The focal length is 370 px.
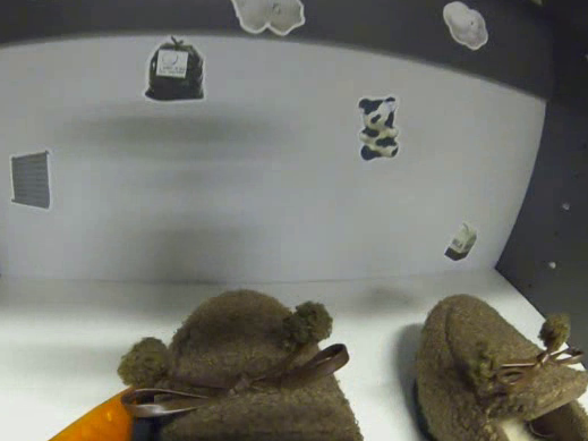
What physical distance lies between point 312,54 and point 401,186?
5.54 inches

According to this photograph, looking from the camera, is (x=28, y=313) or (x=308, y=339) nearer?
(x=308, y=339)

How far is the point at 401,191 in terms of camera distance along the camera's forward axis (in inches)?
11.92

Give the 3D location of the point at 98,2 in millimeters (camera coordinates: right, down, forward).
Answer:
(-106, -157, 163)

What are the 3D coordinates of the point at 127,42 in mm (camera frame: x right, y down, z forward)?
(-94, -128, 183)

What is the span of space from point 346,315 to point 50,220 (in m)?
0.247

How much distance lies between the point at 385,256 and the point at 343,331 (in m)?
0.100

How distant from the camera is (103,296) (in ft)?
0.808

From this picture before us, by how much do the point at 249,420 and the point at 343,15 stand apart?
259mm

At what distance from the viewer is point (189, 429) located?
0.084 meters

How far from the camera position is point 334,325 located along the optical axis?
27.0 cm

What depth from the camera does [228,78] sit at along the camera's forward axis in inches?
8.51

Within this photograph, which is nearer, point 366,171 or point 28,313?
point 28,313

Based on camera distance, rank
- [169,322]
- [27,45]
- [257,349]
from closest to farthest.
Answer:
1. [257,349]
2. [27,45]
3. [169,322]

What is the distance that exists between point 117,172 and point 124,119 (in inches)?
1.72

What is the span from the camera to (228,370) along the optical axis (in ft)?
0.348

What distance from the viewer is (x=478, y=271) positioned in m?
0.382

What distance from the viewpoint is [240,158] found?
24.7cm

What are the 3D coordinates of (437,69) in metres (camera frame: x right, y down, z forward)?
(0.127, -0.131, 0.256)

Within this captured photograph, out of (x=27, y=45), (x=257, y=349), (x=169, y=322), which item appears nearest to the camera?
(x=257, y=349)

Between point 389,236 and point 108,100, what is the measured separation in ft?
0.849

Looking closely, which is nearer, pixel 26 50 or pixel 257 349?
pixel 257 349

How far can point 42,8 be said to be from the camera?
5.93 inches
